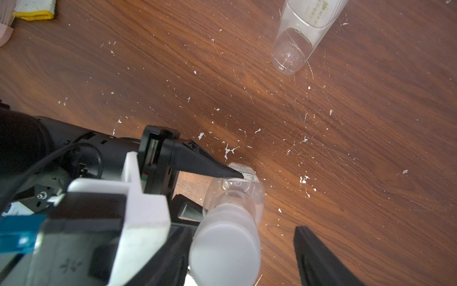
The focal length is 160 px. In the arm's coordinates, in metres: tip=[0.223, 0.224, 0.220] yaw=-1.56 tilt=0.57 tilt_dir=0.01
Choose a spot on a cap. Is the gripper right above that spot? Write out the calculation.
Cap: at (224, 248)
Spot straight below the gripper: (237, 235)
Error right in the picture ≈ -0.007 m
Error up in the picture ≈ -0.002 m
Picture right, in the arm's axes = (cos(yaw), sin(yaw)) = (cos(-1.56), sin(-1.56)) = (0.011, -1.000)
Picture up, in the arm's axes = (-sin(yaw), cos(yaw)) = (1.000, 0.011)
Move = error right · picture right + error up · picture up = -0.007 · (0.011, -1.000) + (-0.002) · (1.000, 0.011) = (-0.002, 0.007) m
Goal = tip + move = (0.223, 0.224) + (-0.002, 0.007) = (0.221, 0.231) m
Length of the move = √((-0.002)² + 0.007²) = 0.007 m
Lined up (within 0.02 m)? 0.007 < 0.02, so yes
